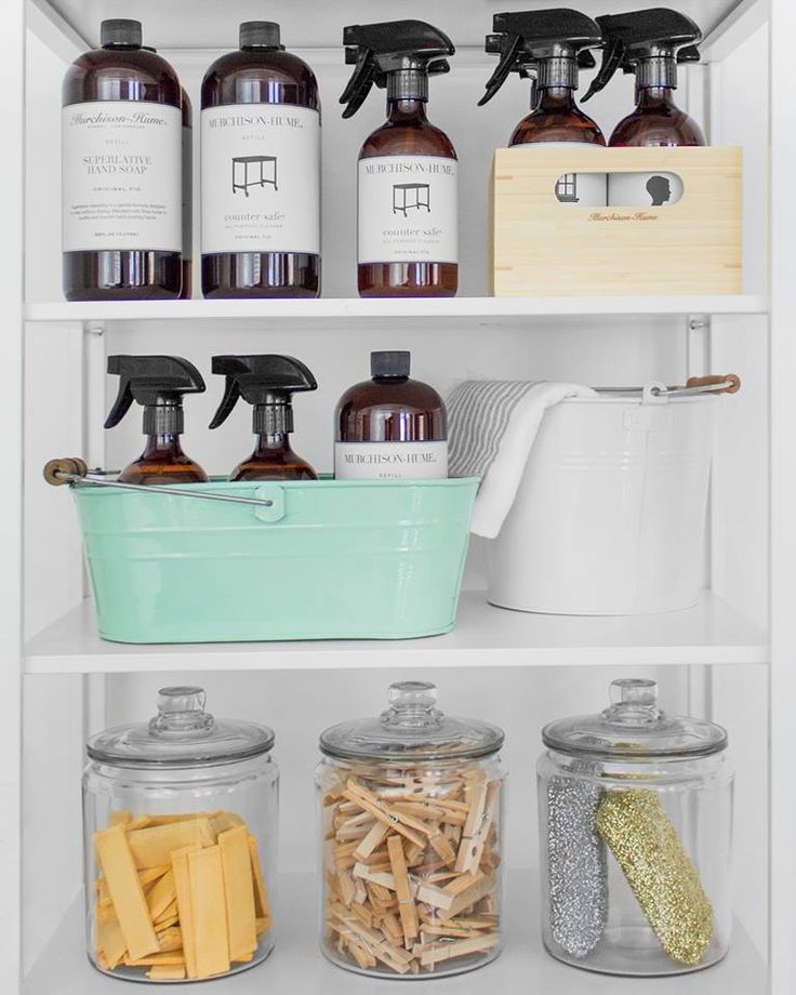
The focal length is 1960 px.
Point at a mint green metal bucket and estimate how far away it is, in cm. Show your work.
Pixel: (278, 559)
Edges: (90, 566), (466, 553)
Apparent size = sqrt((466 - 90)^2 + (566 - 553)^2) = 376 px
True size: about 30.9 cm
Distance from the camera = focal length * true size / apparent size = 1960 * 30.9 / 376 = 161.1 cm
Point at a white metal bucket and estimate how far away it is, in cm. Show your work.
Pixel: (608, 508)
Edges: (532, 610), (701, 394)
Apparent size = sqrt((701 - 532)^2 + (610 - 394)^2) = 274 px
True size: about 23.9 cm
Distance from the camera = focal length * true size / apparent size = 1960 * 23.9 / 274 = 171.0 cm
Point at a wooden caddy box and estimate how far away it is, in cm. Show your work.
Pixel: (618, 230)
Edges: (492, 224), (739, 224)
Apparent size = 739 - 492 = 247 px
True size: about 20.2 cm
Distance from the camera = focal length * true size / apparent size = 1960 * 20.2 / 247 = 160.3 cm
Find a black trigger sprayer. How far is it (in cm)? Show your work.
Pixel: (402, 163)
Edges: (394, 21), (413, 295)
Apparent size = sqrt((413 - 394)^2 + (295 - 21)^2) = 275 px
True size: about 22.6 cm
Distance from the camera = focal length * true size / apparent size = 1960 * 22.6 / 275 = 161.1 cm
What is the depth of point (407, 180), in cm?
159.6
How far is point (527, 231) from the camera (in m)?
1.61
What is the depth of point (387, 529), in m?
1.61
